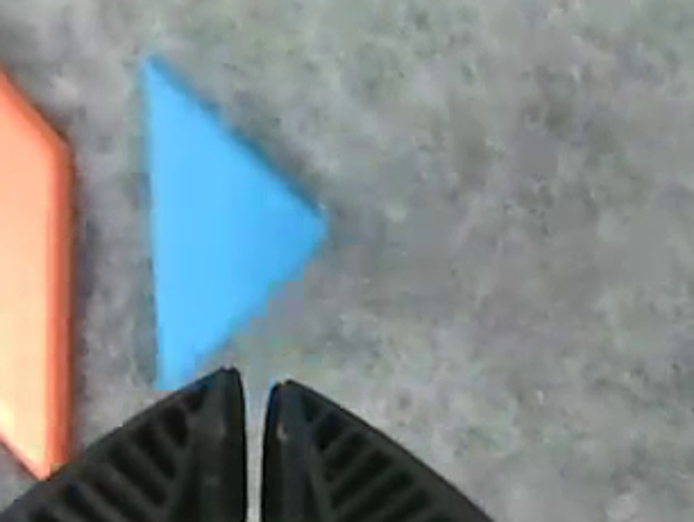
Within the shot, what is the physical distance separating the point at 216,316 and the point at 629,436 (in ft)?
0.207

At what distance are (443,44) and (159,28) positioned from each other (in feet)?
0.130

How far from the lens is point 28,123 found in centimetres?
13.6

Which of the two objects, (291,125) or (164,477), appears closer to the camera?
(164,477)

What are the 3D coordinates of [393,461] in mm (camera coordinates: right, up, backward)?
(5, -22, -112)

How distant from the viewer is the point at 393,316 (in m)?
0.149

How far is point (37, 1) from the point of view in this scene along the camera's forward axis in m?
0.141

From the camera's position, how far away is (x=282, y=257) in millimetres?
139

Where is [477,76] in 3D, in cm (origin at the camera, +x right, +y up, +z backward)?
(1.8, 2.6, -14.3)

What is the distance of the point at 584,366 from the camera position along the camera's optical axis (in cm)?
15.0

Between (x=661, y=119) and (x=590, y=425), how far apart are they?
0.045 meters

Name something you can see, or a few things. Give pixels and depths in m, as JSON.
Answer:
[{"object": "grey carpet", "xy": [665, 41], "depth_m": 0.143}, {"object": "light blue triangle", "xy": [212, 232], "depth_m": 0.138}]

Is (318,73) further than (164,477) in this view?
Yes

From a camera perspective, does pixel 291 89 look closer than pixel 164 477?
No

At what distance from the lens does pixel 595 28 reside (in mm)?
143

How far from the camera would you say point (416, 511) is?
104 mm

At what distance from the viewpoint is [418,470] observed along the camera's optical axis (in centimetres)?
11.1

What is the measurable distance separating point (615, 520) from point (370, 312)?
0.157 ft
